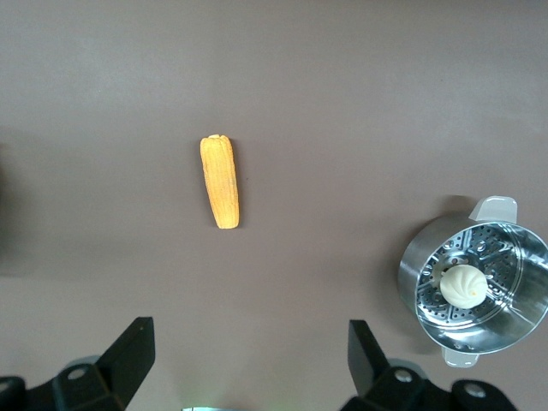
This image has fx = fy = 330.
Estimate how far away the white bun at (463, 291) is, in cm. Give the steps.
Actual span ≈ 7.9 cm
Edges: (463, 265), (463, 309)
Span in pixels = 309 - 265 = 44 px
Distance = focal length · actual span / span in pixels = 330 · 7.9 / 44 = 59.2 cm
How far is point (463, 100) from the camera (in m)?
0.556
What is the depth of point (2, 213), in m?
0.579
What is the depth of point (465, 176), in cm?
58.5
